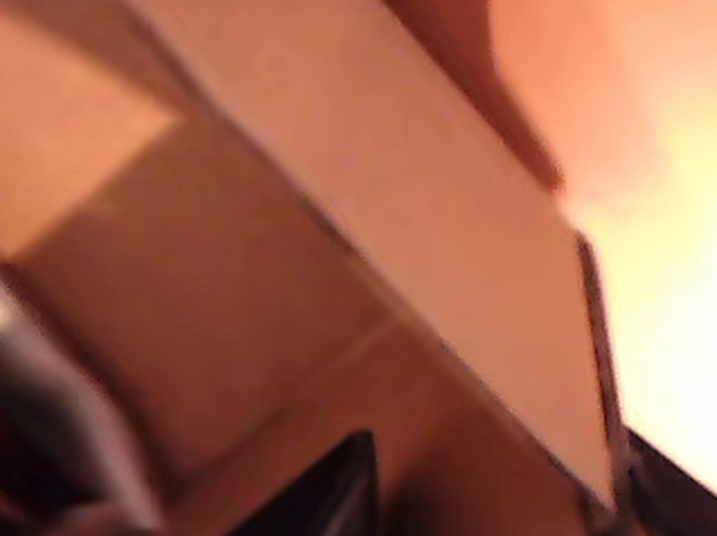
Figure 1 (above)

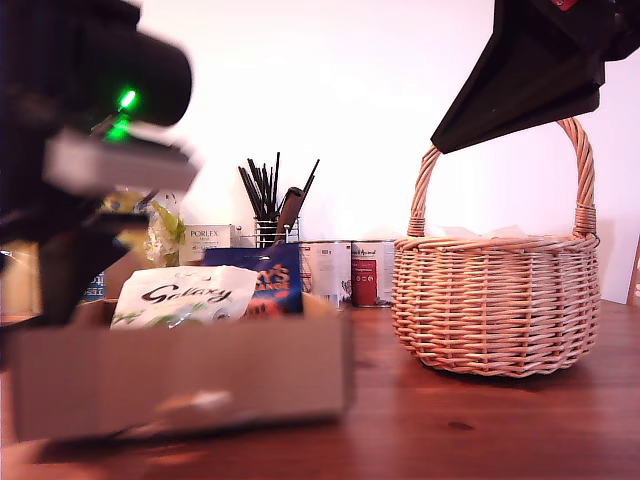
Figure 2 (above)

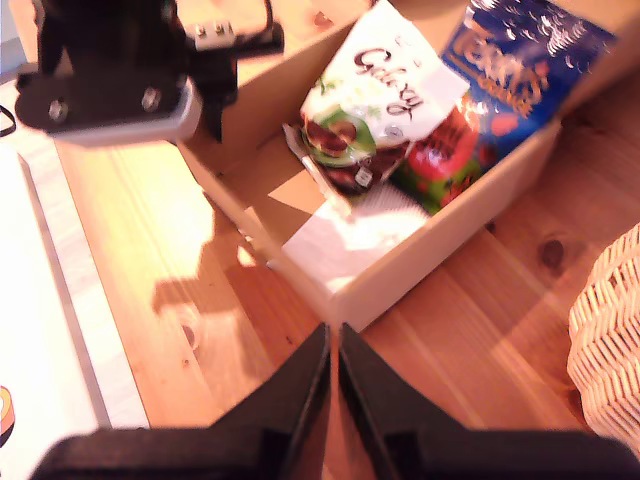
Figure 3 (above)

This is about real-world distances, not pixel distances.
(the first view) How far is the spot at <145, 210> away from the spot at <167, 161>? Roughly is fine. Approx. 10 mm
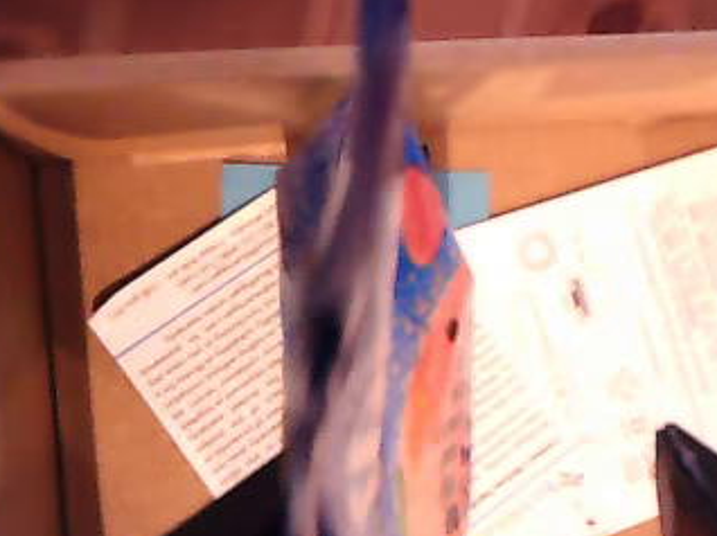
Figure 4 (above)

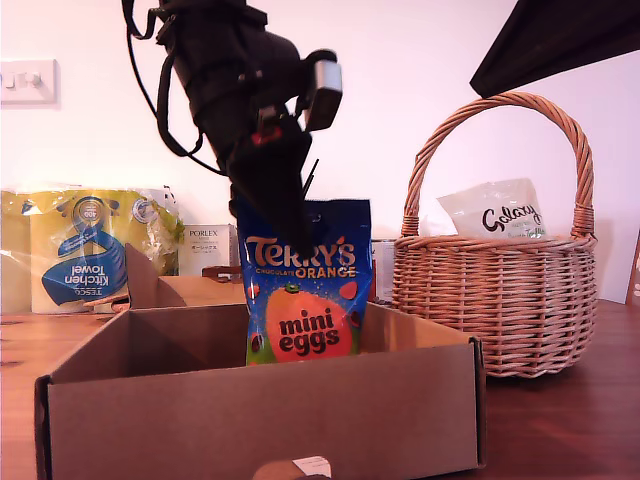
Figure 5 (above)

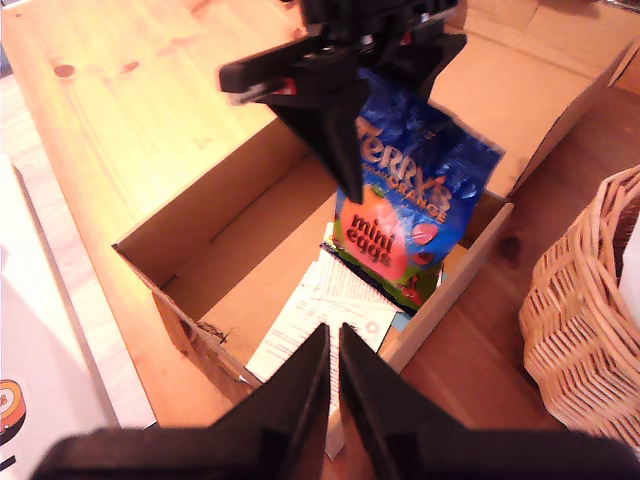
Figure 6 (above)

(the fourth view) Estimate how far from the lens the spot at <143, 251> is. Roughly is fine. Approx. 227 mm
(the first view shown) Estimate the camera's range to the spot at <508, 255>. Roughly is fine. Approx. 126 mm
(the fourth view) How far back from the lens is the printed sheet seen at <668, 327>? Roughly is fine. Approx. 245 mm
